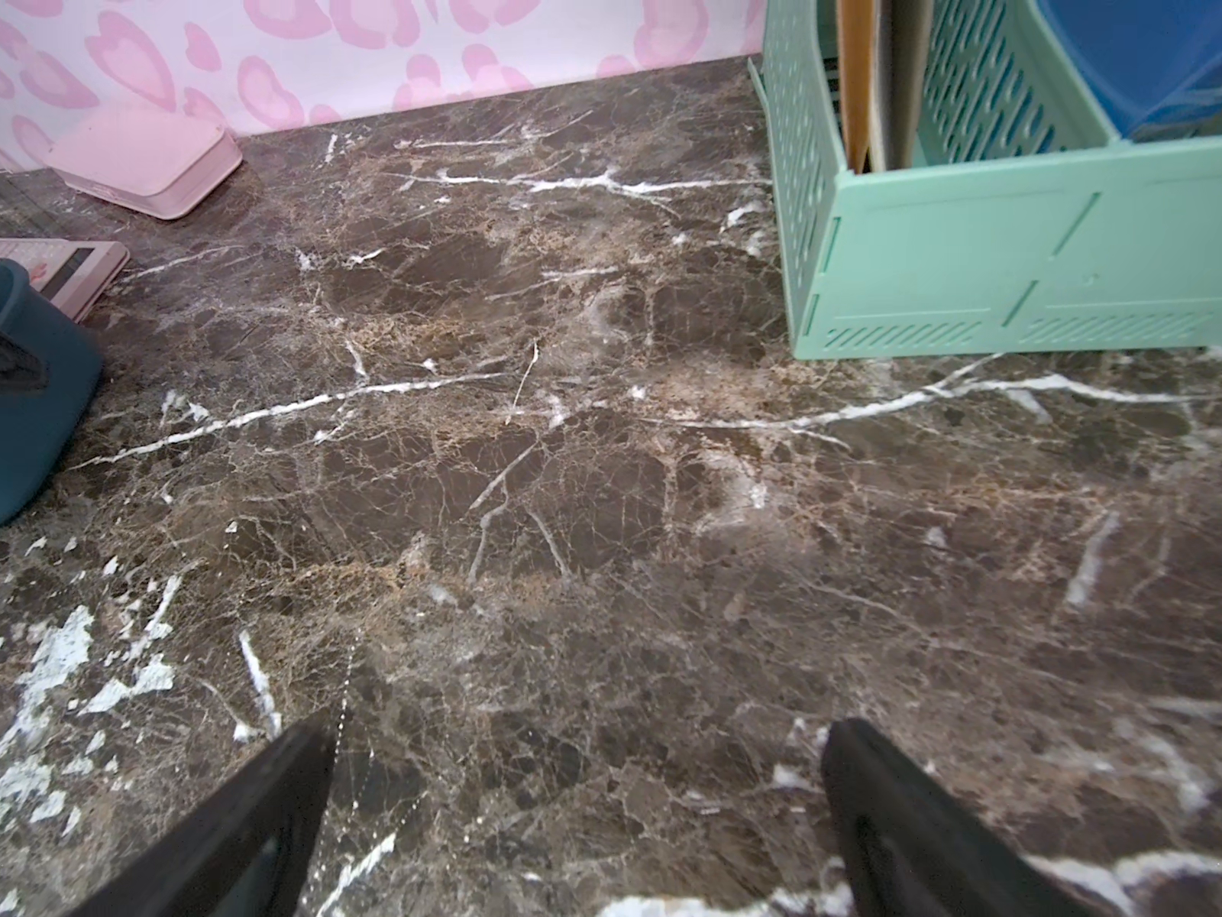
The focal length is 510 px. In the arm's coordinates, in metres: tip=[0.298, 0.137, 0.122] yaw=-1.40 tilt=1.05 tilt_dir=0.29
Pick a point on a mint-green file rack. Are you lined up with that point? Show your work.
Mint-green file rack: at (1032, 263)
Going straight down, the gripper lands at: (633, 784)
Error right in the image: about 0.166 m
Error up in the image: about 0.157 m
Image right, in the arm's axes = (cos(yaw), sin(yaw)) = (cos(-1.40), sin(-1.40)) = (0.170, -0.985)
Image up, in the arm's axes = (-sin(yaw), cos(yaw)) = (0.985, 0.170)
Move = error right * image right + error up * image up = 0.166 * (0.170, -0.985) + 0.157 * (0.985, 0.170) = (0.183, -0.137) m
New position = tip + move = (0.298, 0.137) + (0.183, -0.137) = (0.481, 0.000) m
Distance to move = sqrt(0.183^2 + (-0.137)^2) = 0.229 m
Lined up (within 0.02 m)? 0.229 >= 0.02, so no
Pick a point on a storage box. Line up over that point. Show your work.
Storage box: at (1, 445)
Going straight down, the gripper lands at: (633, 784)
Error right in the image: about -0.336 m
Error up in the image: about 0.147 m
Image right, in the arm's axes = (cos(yaw), sin(yaw)) = (cos(-1.40), sin(-1.40)) = (0.170, -0.985)
Image up, in the arm's axes = (-sin(yaw), cos(yaw)) = (0.985, 0.170)
Move = error right * image right + error up * image up = -0.336 * (0.170, -0.985) + 0.147 * (0.985, 0.170) = (0.088, 0.356) m
New position = tip + move = (0.298, 0.137) + (0.088, 0.356) = (0.386, 0.493) m
Distance to move = sqrt(0.088^2 + 0.356^2) = 0.367 m
Lined up to begin with (within 0.02 m)? 0.367 >= 0.02, so no
